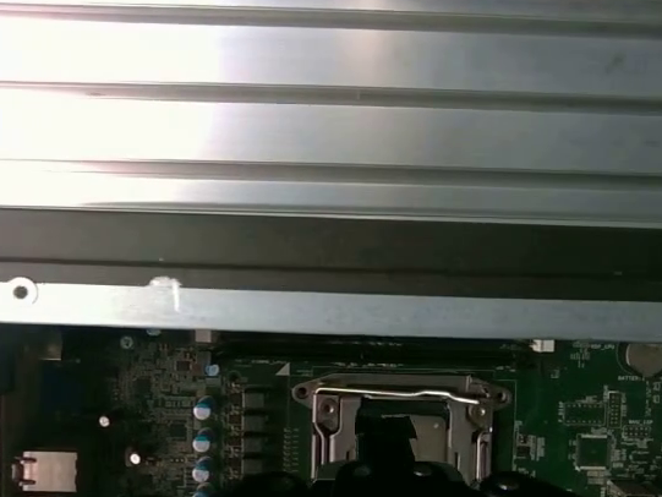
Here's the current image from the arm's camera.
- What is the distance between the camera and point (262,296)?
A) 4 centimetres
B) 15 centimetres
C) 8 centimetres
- C) 8 centimetres
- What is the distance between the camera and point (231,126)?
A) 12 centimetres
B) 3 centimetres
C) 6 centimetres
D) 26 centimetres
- D) 26 centimetres
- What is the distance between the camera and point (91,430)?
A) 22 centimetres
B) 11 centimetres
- A) 22 centimetres
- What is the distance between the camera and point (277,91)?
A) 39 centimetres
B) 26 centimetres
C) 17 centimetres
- B) 26 centimetres
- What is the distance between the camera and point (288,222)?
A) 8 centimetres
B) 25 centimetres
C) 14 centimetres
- A) 8 centimetres
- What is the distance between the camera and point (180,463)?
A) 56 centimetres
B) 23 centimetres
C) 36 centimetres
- B) 23 centimetres
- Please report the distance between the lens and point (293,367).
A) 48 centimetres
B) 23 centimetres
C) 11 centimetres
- B) 23 centimetres
